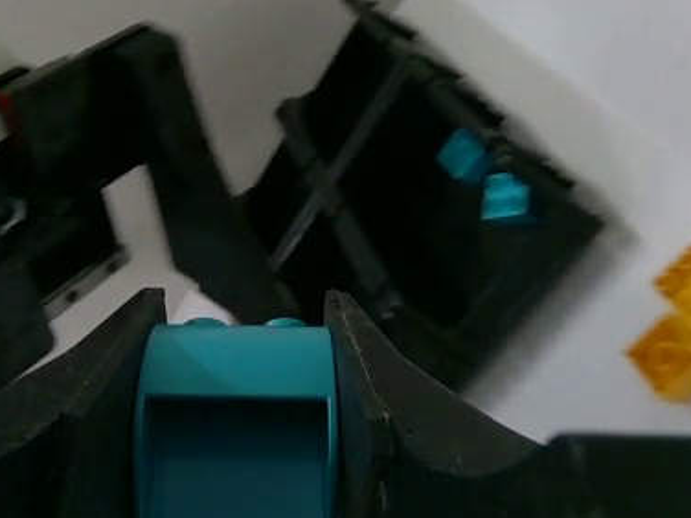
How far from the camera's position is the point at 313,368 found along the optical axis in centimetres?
11.5

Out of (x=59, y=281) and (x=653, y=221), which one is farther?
(x=653, y=221)

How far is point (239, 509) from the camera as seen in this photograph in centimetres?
10.9

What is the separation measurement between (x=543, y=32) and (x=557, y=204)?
0.578ft

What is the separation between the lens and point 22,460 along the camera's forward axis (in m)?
0.065

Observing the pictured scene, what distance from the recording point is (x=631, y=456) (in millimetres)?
36

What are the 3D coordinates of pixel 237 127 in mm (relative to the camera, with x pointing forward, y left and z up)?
(773, 118, 144)

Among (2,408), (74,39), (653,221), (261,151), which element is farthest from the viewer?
(261,151)

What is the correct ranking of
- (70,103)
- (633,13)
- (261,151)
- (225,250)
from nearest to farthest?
(70,103) < (225,250) < (633,13) < (261,151)

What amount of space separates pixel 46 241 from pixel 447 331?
0.275 metres

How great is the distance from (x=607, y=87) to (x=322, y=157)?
0.724 ft

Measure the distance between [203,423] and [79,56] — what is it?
15.5cm

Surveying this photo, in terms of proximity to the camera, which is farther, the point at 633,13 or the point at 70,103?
the point at 633,13

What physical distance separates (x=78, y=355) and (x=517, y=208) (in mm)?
411

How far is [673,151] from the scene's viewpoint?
426 millimetres

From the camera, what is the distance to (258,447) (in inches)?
4.39

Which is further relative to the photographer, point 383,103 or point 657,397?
point 383,103

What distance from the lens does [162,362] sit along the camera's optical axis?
114 mm

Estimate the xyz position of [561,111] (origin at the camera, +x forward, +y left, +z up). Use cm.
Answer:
(49.9, -14.5, 10.1)

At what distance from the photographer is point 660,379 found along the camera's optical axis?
1.253 ft

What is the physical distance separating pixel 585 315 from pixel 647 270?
4.5 centimetres

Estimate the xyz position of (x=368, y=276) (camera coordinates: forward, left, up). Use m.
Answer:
(0.492, -0.014, -0.011)

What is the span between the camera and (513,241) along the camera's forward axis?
50.3cm
